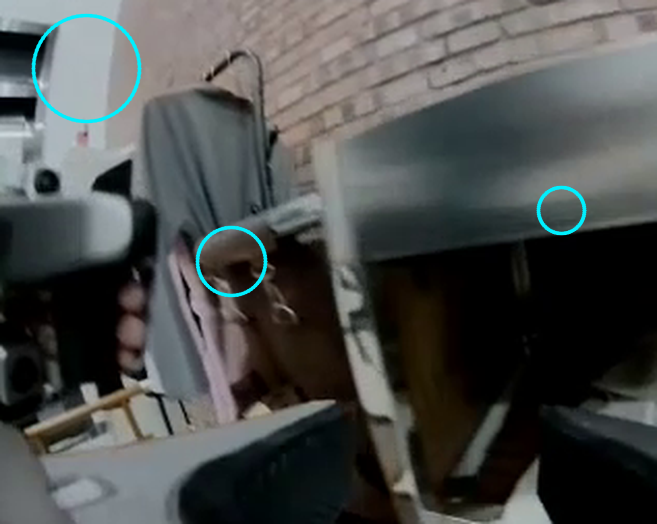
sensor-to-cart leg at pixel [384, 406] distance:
20 centimetres
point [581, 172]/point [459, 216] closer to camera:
Point [581, 172]
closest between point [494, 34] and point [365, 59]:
Point [494, 34]
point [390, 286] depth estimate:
21 centimetres
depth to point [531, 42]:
44 centimetres
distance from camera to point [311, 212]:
24 centimetres
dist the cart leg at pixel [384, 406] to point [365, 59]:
79 centimetres
